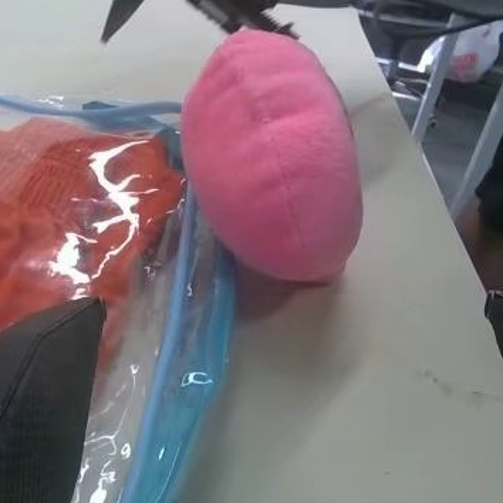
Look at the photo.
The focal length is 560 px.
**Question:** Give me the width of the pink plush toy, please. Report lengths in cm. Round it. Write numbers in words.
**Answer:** Six centimetres.

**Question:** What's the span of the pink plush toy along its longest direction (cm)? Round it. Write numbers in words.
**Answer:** Nine centimetres.

